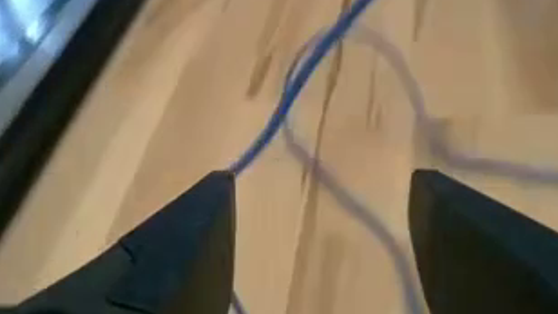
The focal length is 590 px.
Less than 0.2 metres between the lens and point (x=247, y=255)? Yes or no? No
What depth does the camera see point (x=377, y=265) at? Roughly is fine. 24 centimetres
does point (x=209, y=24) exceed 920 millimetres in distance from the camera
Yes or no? No
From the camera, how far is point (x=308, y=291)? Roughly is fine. 23 centimetres
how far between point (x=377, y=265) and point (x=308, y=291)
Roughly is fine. 3 centimetres
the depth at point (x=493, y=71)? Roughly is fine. 30 centimetres
